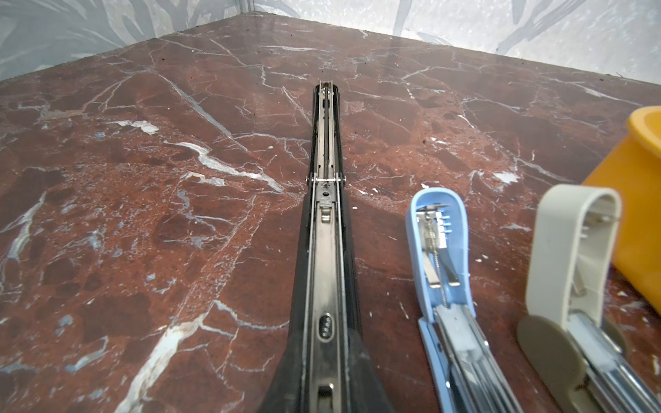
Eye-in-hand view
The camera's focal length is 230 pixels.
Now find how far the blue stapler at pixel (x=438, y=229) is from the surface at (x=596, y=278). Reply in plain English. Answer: ~0.062 m
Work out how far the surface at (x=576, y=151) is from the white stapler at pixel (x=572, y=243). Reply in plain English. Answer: Close to 0.225 m.
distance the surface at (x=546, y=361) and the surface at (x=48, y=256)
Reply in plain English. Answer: Approximately 0.263 m.
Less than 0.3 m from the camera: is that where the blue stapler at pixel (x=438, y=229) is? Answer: yes
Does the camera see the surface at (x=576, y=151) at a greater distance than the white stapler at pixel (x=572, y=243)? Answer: yes
